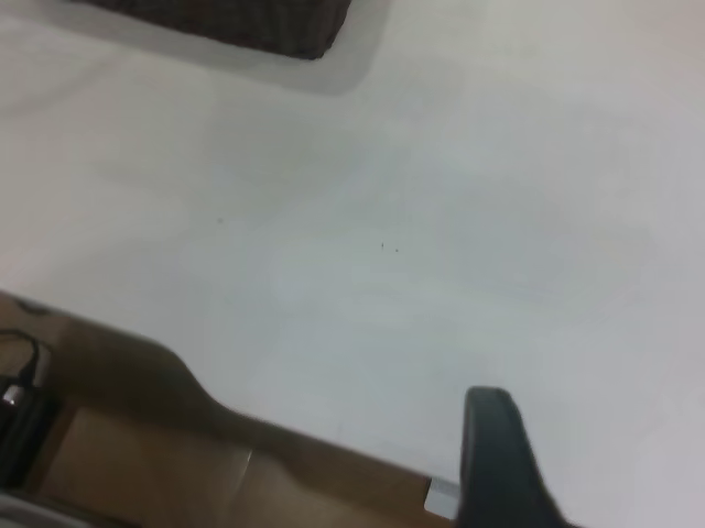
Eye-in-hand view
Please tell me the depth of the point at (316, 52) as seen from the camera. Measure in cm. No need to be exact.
46 centimetres
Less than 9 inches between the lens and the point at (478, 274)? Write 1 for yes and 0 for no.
0
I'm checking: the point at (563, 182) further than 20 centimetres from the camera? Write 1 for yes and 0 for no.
1
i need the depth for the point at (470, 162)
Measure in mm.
456 millimetres
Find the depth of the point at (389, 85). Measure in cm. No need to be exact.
47 centimetres
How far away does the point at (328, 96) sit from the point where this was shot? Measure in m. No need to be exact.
0.47 metres
